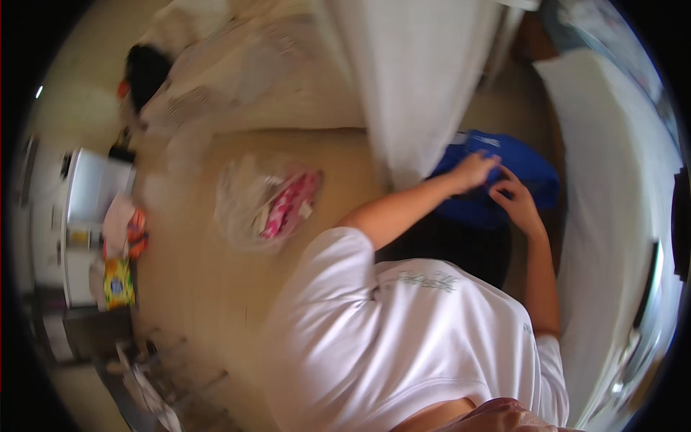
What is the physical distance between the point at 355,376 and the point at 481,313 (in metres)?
0.167

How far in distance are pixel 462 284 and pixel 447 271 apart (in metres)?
0.024

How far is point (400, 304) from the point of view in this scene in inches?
8.12

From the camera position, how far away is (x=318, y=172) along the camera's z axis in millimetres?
840

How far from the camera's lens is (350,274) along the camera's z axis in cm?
24.4

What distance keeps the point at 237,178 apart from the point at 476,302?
82.1 cm

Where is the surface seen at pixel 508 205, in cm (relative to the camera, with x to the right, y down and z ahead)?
(29.7, -3.6, 34.2)

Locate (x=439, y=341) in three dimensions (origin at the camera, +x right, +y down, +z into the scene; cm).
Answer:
(8.5, 11.2, 17.8)

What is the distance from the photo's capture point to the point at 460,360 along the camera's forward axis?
0.552ft

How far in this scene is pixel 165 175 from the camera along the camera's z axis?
1.004 meters

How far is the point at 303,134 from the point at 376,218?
598 millimetres

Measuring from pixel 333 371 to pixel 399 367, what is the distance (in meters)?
0.055

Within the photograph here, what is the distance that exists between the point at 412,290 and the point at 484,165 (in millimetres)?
292

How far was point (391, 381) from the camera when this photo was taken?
0.142m

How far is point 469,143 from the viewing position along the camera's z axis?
1.568ft

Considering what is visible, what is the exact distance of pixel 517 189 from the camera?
328 millimetres

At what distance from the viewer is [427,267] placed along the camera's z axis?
26.1 cm

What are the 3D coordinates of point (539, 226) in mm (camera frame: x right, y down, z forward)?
(345, 3, 296)
